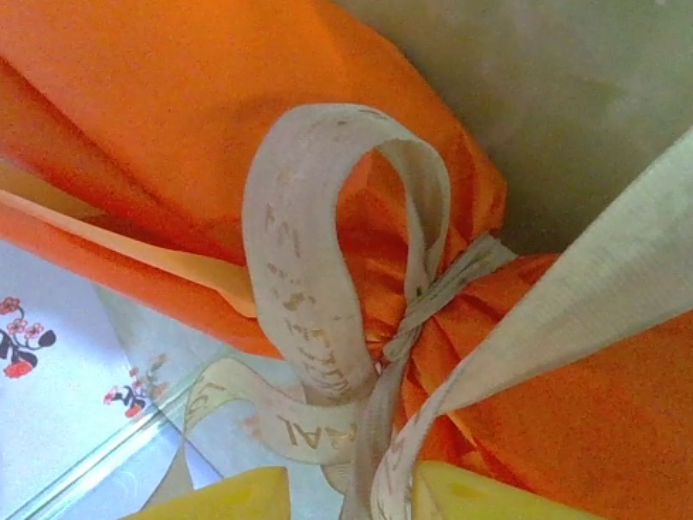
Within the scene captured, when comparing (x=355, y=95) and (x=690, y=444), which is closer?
(x=690, y=444)

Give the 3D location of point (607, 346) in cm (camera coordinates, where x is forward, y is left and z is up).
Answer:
(9.5, -4.5, -1.5)

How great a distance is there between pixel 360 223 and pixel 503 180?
0.04m

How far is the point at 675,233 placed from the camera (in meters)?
0.08

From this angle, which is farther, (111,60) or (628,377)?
(111,60)

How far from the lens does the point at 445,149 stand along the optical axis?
112 millimetres

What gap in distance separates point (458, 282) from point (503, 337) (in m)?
0.02

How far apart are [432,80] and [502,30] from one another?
2.2cm

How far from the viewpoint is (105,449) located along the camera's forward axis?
0.77 metres

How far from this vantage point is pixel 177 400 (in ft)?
2.04

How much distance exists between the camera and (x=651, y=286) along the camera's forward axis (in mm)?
84

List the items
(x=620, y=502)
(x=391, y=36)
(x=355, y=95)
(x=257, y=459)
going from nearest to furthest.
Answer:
(x=620, y=502) < (x=355, y=95) < (x=391, y=36) < (x=257, y=459)

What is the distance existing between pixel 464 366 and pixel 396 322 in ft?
0.06

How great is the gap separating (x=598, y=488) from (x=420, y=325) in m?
0.04

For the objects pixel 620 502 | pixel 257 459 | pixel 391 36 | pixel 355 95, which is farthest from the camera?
pixel 257 459

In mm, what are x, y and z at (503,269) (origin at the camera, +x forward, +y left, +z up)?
(114, -32, -2)

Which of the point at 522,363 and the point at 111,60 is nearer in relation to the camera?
the point at 522,363

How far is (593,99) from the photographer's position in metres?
0.11

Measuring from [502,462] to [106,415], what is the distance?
0.75 meters

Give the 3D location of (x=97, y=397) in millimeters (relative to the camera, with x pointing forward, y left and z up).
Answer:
(698, 321, -177)

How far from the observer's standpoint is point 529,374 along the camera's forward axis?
0.10 m

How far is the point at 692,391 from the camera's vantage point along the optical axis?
94 mm

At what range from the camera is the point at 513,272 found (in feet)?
0.36
